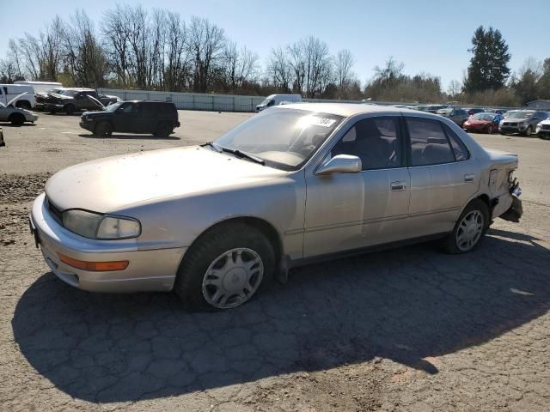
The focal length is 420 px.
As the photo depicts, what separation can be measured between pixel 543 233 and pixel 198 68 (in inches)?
2980

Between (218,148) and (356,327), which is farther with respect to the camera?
(218,148)

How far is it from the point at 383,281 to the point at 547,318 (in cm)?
137

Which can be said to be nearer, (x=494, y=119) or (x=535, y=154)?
(x=535, y=154)

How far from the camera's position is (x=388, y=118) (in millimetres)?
4098

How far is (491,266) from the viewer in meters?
4.58

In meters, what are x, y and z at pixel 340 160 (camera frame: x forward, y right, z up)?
(3.36, 0.53, 0.36)

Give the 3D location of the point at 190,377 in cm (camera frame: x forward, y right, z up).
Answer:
(251, -51, -103)

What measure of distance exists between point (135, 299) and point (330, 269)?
1901 mm

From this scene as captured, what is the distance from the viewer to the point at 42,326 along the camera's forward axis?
9.58 ft

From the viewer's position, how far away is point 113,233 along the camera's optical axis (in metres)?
2.77

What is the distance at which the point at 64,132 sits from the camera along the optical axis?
1789 centimetres

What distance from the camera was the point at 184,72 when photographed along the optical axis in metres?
75.6

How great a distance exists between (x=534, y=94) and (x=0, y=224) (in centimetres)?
8699

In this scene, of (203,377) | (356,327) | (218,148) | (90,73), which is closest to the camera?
(203,377)

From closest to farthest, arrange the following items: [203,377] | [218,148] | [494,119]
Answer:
[203,377] < [218,148] < [494,119]

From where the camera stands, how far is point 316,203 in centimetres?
341

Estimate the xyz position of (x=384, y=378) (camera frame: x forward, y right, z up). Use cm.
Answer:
(260, 68, -108)

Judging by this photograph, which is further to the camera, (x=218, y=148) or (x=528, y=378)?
(x=218, y=148)

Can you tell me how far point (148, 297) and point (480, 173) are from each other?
12.3 feet

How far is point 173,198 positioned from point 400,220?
2.23 m

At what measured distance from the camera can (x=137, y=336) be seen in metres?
2.89

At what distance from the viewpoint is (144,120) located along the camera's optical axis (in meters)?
18.3
